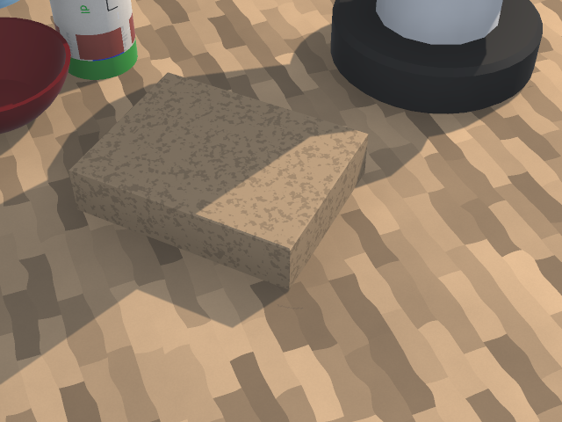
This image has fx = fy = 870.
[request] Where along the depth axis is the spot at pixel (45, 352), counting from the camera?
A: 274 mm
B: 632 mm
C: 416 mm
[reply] C: 416 mm
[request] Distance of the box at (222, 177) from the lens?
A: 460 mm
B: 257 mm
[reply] A: 460 mm
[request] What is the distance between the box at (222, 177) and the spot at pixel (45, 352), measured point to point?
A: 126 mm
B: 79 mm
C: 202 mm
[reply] A: 126 mm
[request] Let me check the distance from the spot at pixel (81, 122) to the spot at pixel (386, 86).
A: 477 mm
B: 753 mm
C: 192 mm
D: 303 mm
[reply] C: 192 mm
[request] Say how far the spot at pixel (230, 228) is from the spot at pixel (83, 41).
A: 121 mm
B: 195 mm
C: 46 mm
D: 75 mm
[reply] B: 195 mm
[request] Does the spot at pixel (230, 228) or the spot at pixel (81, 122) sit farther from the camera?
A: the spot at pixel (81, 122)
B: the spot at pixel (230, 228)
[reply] A: the spot at pixel (81, 122)
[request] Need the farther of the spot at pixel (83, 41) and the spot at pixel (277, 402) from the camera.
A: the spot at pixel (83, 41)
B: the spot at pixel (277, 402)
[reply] A: the spot at pixel (83, 41)
